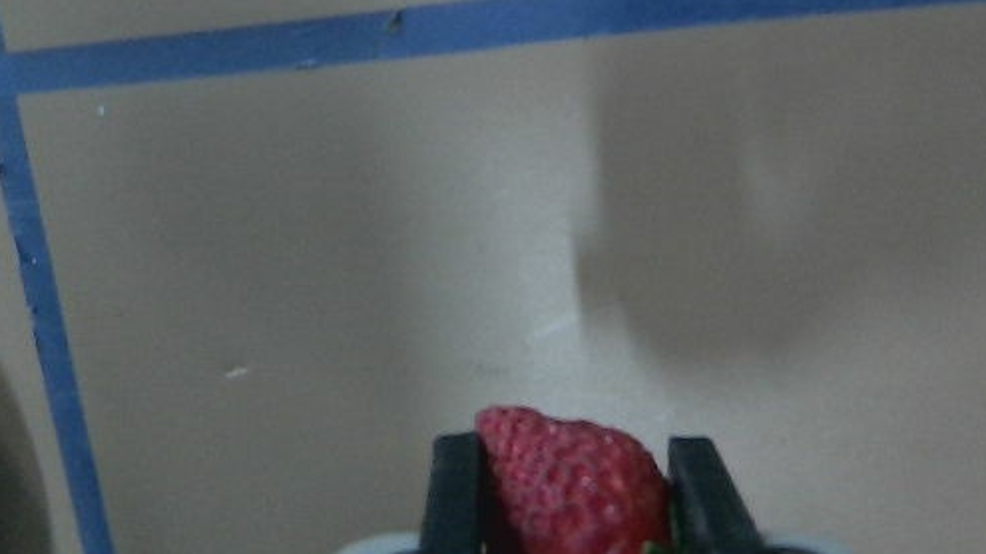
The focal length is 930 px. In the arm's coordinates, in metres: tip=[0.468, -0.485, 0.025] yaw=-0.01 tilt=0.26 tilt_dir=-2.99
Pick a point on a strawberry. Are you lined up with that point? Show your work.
Strawberry: at (566, 519)
Spot straight below the gripper: (574, 493)
Gap right in the picture ≈ 0.004 m
Gap up in the picture ≈ 0.009 m (measured in the arm's xy plane; from this camera angle, the point appears below the landing spot)
Picture right, in the arm's axes = (cos(yaw), sin(yaw)) = (cos(-0.01), sin(-0.01)) = (1.000, -0.010)
Picture up, in the arm's axes = (-sin(yaw), cos(yaw)) = (0.010, 1.000)
Move = gap right * picture right + gap up * picture up = 0.004 * (1.000, -0.010) + 0.009 * (0.010, 1.000) = (0.004, 0.009) m
Goal = tip + move = (0.468, -0.485) + (0.004, 0.009) = (0.472, -0.476) m
Length of the move = sqrt(0.004^2 + 0.009^2) = 0.010 m
Lined up (within 0.02 m)? 0.010 < 0.02, so yes
